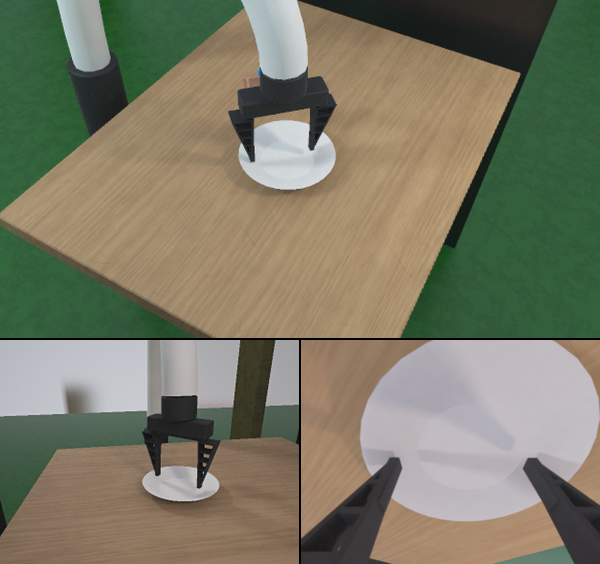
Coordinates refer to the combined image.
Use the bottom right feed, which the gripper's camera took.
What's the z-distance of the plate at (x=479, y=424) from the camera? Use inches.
3.7

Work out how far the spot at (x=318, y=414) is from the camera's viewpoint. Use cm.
9.4

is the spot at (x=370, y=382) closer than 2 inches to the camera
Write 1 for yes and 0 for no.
0

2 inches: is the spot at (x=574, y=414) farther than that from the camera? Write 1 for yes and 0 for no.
1

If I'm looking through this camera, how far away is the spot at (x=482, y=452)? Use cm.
11.0

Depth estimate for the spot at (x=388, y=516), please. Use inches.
6.9

